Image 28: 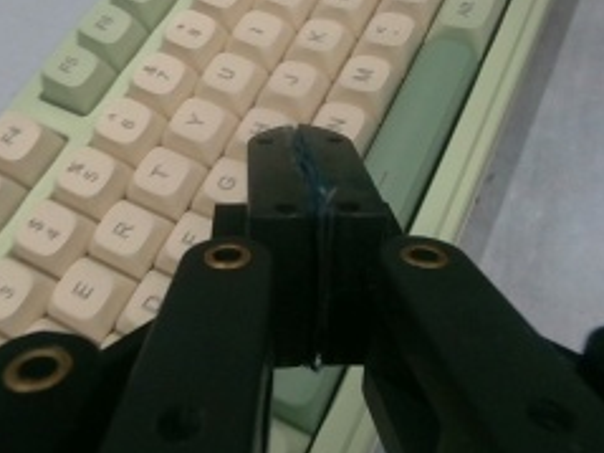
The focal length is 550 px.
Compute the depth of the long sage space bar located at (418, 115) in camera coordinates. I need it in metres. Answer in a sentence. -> The long sage space bar located at (418, 115) has a depth from the camera of 0.152 meters.
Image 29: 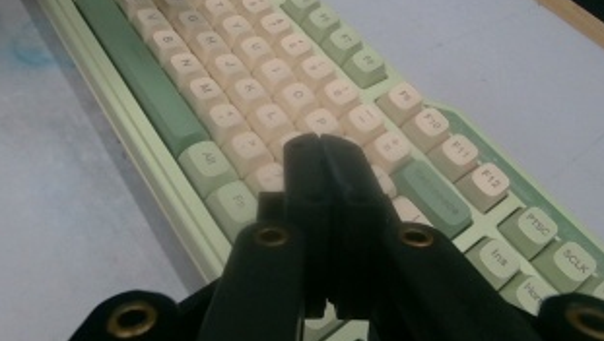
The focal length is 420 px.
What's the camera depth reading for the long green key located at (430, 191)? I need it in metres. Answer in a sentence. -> The long green key located at (430, 191) appears at a camera distance of 0.186 meters.
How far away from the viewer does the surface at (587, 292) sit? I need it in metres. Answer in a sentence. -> The distance between the lens and the surface at (587, 292) is 0.176 meters.
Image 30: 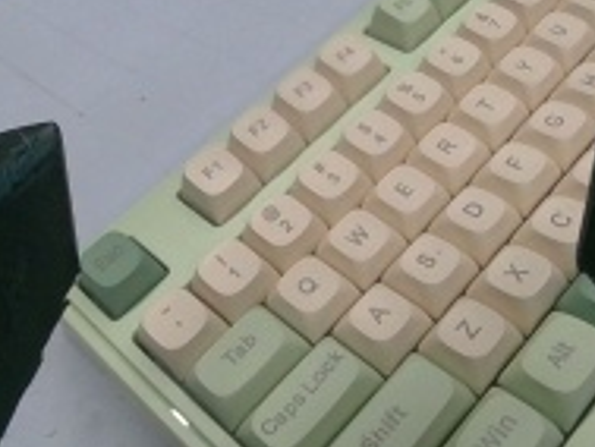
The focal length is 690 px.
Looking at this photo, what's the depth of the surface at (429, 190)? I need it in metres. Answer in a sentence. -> The distance between the camera and the surface at (429, 190) comes out to 0.182 meters.
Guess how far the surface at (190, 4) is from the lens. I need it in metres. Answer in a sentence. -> The estimated depth of the surface at (190, 4) from the camera is 0.323 meters.
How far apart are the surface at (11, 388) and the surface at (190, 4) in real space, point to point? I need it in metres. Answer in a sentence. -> The straight-line distance between the surface at (11, 388) and the surface at (190, 4) is 0.270 meters.
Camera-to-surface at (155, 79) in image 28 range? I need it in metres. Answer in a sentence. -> The surface at (155, 79) in image 28 appears at a camera distance of 0.161 meters.
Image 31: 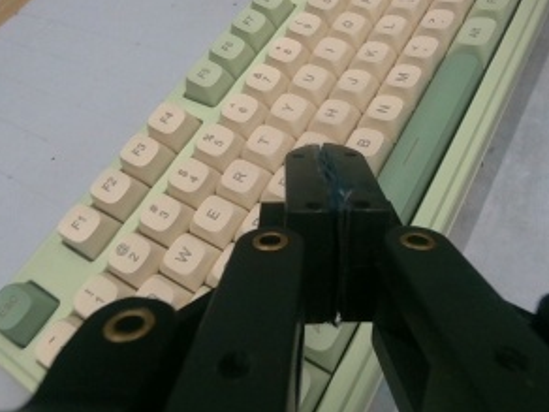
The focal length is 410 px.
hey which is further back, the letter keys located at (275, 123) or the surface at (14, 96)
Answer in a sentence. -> Given the letter keys located at (275, 123) and the surface at (14, 96), the farther one from the lens is the surface at (14, 96).
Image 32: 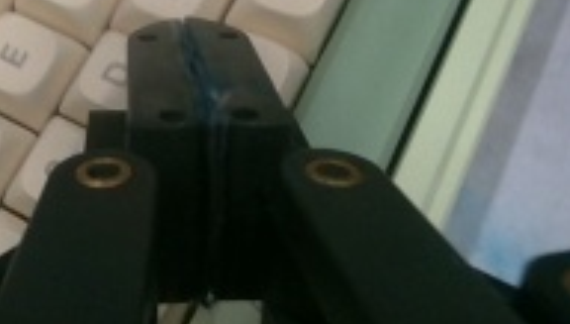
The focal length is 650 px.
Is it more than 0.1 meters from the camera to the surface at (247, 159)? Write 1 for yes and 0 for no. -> 0
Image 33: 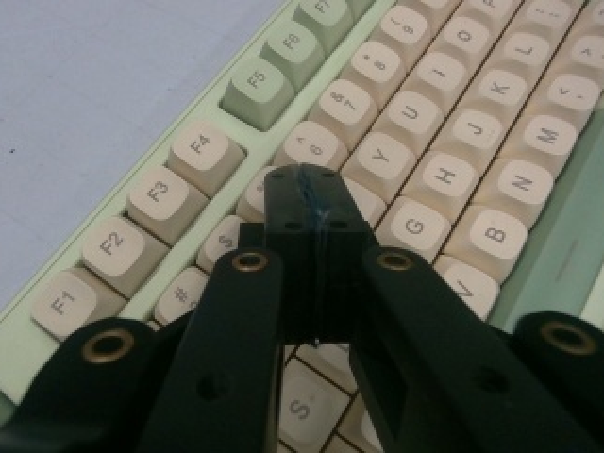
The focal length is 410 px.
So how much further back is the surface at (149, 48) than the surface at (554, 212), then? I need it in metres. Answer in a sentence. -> Along the optical axis, the surface at (149, 48) is offset behind the surface at (554, 212) by 0.070 meters.
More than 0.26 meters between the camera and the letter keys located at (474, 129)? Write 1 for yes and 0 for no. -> 0
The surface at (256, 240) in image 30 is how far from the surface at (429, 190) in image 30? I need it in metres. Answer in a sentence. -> The distance from the surface at (429, 190) in image 30 to the surface at (256, 240) in image 30 is 0.048 meters.
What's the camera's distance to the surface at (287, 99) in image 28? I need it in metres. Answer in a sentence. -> The photo places the surface at (287, 99) in image 28 at a depth of 0.158 meters.
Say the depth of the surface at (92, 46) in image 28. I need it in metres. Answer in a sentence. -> The z-distance from the camera to the surface at (92, 46) in image 28 is 0.169 meters.
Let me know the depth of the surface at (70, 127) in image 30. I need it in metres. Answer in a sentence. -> The depth of the surface at (70, 127) in image 30 is 0.286 meters.
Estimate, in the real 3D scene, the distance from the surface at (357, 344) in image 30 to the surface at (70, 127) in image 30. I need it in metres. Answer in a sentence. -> The 3D distance between the surface at (357, 344) in image 30 and the surface at (70, 127) in image 30 comes to 0.179 meters.
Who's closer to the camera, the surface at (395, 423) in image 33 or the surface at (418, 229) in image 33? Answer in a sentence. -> For the surface at (395, 423) in image 33 versus the surface at (418, 229) in image 33, closer to the camera is the surface at (395, 423) in image 33.
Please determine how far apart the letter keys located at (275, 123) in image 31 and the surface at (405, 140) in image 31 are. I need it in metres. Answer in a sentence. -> The segment joining the letter keys located at (275, 123) in image 31 and the surface at (405, 140) in image 31 has a length of 0.055 meters.
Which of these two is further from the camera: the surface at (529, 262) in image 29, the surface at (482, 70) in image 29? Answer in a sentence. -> Looking at the surface at (529, 262) in image 29 and the surface at (482, 70) in image 29, the one further back is the surface at (482, 70) in image 29.
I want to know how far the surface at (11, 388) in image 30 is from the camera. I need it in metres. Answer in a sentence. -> From the lens, the surface at (11, 388) in image 30 is about 0.084 meters away.
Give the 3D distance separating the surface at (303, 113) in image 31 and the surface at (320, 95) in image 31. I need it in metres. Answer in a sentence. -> The Euclidean distance from the surface at (303, 113) in image 31 to the surface at (320, 95) in image 31 measures 0.013 meters.
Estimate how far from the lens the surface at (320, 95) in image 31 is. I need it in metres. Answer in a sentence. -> From the lens, the surface at (320, 95) in image 31 is about 0.178 meters away.
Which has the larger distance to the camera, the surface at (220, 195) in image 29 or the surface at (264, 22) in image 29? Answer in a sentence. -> In terms of distance to the camera, between the surface at (220, 195) in image 29 and the surface at (264, 22) in image 29 the larger belongs to the surface at (264, 22) in image 29.
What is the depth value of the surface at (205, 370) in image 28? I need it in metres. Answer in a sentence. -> The surface at (205, 370) in image 28 is at a depth of 0.058 meters.
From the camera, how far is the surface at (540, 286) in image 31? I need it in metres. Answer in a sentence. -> Judging by eye, the surface at (540, 286) in image 31 is 0.141 meters from the camera.
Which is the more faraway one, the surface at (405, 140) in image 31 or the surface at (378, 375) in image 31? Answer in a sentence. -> Of the surface at (405, 140) in image 31 and the surface at (378, 375) in image 31, the more distant from the viewpoint is the surface at (405, 140) in image 31.
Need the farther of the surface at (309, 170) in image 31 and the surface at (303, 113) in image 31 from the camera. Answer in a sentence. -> Of the surface at (309, 170) in image 31 and the surface at (303, 113) in image 31, the more remote from the camera is the surface at (303, 113) in image 31.
